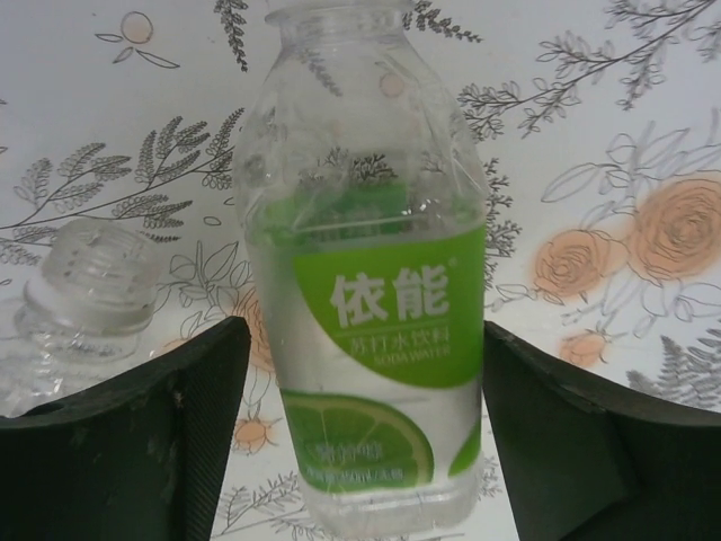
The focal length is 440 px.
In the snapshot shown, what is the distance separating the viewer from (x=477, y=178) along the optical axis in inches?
5.60

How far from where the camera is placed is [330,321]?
99 mm

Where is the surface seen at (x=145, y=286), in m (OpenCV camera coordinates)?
(-0.060, 0.004, 0.124)

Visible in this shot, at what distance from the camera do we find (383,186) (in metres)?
0.093

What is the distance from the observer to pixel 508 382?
112 millimetres

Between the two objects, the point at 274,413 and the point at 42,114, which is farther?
the point at 274,413

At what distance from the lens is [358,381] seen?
0.346ft

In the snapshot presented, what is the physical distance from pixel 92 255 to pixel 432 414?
9.5 cm

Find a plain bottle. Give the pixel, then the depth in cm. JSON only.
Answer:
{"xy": [85, 282], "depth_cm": 11.1}

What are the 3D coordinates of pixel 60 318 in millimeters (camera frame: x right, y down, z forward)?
(-75, 12, 110)

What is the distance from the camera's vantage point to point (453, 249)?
0.313 feet

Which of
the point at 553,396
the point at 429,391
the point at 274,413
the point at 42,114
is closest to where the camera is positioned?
the point at 553,396

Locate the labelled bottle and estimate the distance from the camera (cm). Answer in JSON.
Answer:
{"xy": [372, 293], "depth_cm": 9.6}

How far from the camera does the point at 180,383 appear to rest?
0.306 ft

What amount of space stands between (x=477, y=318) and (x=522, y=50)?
3.24 inches

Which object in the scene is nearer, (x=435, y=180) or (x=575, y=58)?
(x=435, y=180)

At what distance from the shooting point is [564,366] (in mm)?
101

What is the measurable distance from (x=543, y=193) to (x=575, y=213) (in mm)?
14

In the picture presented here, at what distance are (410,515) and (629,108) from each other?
141mm
